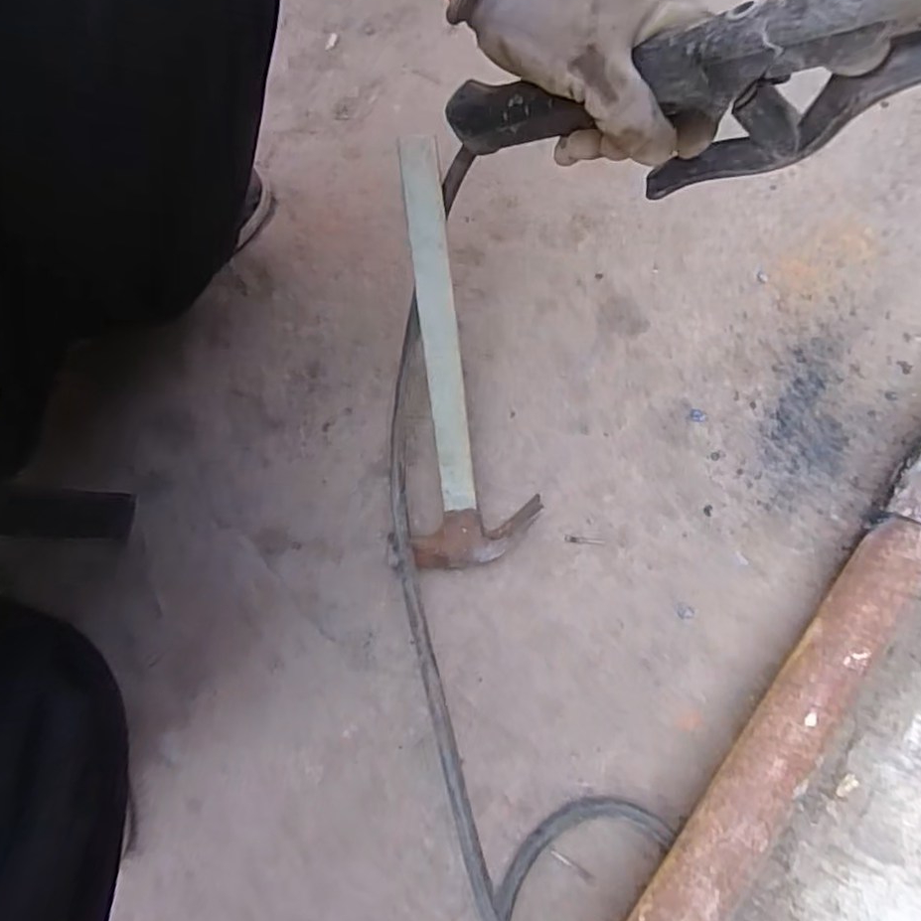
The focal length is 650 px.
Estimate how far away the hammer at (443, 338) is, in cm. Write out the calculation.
Edges: (429, 143), (446, 568)
Real span parallel to the image plane ≈ 32.3 cm
Span in the image = sqrt((446 - 429)^2 + (568 - 143)^2) = 425 px
Distance from the camera = focal length * real span / span in the image = 650 * 32.3 / 425 = 49.4 cm
